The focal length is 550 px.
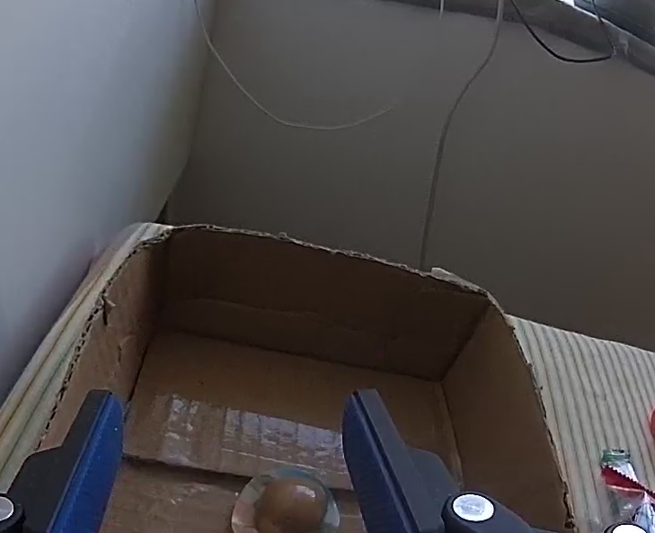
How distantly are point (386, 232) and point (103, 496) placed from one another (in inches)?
25.31

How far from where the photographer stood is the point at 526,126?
0.63 meters

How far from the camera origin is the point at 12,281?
236 millimetres

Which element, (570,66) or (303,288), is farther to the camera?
(570,66)

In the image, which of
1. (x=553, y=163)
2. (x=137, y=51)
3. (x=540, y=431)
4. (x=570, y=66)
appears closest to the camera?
(x=540, y=431)

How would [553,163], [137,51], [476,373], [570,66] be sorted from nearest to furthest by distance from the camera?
[476,373] → [137,51] → [570,66] → [553,163]

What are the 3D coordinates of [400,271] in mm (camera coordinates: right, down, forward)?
(34, 3, 256)

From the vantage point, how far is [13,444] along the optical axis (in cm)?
18.5

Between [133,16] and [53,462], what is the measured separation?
312 millimetres

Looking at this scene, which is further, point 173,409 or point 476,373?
point 476,373

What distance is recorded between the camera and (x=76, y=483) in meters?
0.08

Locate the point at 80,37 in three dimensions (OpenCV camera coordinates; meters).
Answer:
(-0.122, -0.118, 0.244)

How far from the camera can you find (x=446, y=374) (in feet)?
0.93

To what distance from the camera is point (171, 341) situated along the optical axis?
257mm

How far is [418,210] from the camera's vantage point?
700 millimetres

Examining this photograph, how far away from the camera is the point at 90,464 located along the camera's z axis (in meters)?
0.09

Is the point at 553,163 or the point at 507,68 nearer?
the point at 507,68

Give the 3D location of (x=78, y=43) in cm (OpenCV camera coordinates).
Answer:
(-12.2, -11.4, 24.3)

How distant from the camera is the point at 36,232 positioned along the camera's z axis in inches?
10.02

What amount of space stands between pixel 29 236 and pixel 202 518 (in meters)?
0.16

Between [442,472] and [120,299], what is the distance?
0.497 feet

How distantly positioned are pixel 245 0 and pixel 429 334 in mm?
460

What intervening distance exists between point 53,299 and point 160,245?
0.12m
